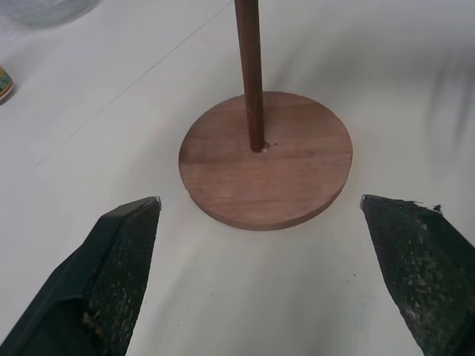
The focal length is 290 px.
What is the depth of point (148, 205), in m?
0.092
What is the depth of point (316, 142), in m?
0.229
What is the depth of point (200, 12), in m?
0.404
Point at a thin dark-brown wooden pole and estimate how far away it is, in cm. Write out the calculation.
Pixel: (254, 79)
Endpoints: (243, 76), (261, 75)
Apparent size = √((261 - 243)² + (76 - 75)²) = 18 px
Actual size ≈ 1.1 cm
Distance = focal length × actual size / apparent size = 290 × 1.1 / 18 = 17.7 cm
